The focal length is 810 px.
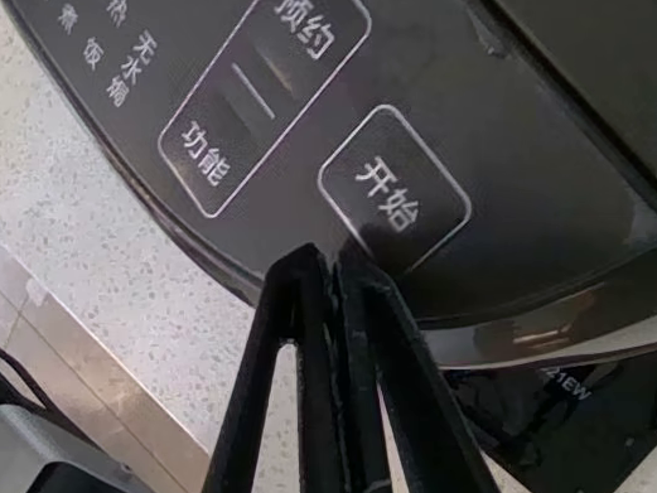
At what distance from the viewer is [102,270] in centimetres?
42.8

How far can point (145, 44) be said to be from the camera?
158 millimetres

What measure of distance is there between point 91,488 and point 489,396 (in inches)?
9.84

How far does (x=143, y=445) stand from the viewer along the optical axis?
0.425 meters

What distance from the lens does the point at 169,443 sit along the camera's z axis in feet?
1.364

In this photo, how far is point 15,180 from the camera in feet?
1.497

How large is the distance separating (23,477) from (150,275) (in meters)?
0.150

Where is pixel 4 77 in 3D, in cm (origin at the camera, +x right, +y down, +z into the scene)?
(-18.6, -9.7, 45.5)

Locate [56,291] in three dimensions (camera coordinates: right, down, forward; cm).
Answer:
(-15.6, 2.5, 44.7)

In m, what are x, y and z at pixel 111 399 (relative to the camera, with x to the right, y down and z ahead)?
(-0.121, 0.083, 0.434)

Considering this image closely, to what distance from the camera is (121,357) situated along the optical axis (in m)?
0.426

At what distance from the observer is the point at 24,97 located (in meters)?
0.448

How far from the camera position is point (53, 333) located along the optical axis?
1.486 feet

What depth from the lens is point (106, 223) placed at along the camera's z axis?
424mm
